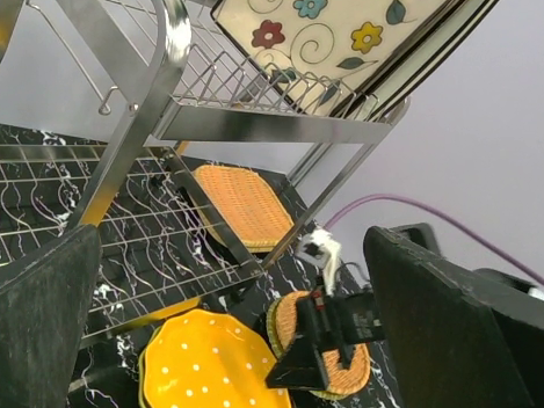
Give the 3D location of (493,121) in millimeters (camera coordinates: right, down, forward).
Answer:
(412, -155, 860)

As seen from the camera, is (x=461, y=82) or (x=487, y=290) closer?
(x=487, y=290)

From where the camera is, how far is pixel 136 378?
53.3 cm

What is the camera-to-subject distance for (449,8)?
0.433 metres

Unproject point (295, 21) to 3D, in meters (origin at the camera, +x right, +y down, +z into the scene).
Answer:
(0.026, -0.204, 0.498)

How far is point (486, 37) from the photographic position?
2.884ft

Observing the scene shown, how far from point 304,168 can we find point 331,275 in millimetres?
622

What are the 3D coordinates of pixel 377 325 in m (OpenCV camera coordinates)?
(0.117, 0.135, 0.520)

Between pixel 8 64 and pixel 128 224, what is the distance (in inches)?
11.46

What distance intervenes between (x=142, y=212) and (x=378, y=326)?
414mm

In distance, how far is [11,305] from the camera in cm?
8.6

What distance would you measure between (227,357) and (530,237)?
22.16 inches

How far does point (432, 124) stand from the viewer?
3.073 ft

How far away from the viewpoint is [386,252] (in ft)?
0.438

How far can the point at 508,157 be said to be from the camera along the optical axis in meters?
0.838

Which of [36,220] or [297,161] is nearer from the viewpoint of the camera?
[36,220]

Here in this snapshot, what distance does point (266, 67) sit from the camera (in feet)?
1.629

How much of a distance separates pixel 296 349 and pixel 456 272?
0.438m

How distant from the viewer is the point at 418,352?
11.2cm

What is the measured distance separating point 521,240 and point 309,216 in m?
0.422

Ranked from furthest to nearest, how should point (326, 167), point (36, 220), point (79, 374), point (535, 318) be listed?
point (326, 167) > point (36, 220) > point (79, 374) > point (535, 318)

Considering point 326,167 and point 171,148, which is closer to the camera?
point 171,148

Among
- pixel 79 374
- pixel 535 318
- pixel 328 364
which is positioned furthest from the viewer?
pixel 328 364
